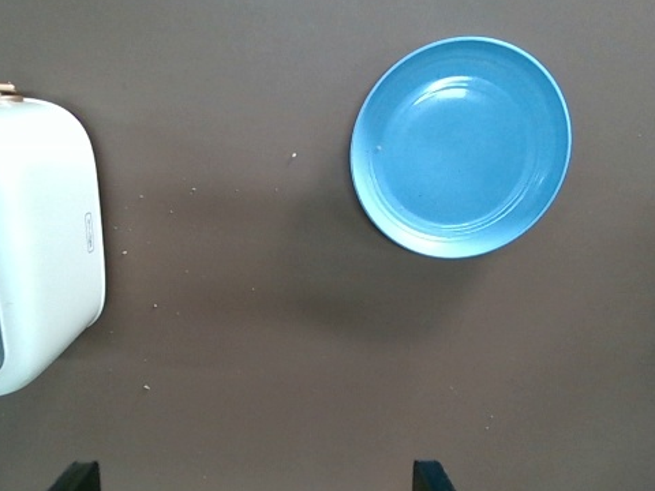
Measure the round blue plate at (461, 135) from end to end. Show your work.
Real span ≈ 19.5 cm
Endpoints: (461, 38), (461, 257)
Span in the image = 257 − 38 = 219 px
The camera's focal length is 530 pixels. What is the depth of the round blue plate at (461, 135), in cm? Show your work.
Distance from the camera = focal length × real span ÷ span in the image = 530 × 19.5 ÷ 219 = 47.2 cm
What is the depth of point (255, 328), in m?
0.57
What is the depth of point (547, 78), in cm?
45.4
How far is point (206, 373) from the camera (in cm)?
58.7
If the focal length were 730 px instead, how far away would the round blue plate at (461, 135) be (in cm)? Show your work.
Distance from the camera = focal length × real span ÷ span in the image = 730 × 19.5 ÷ 219 = 65.0 cm
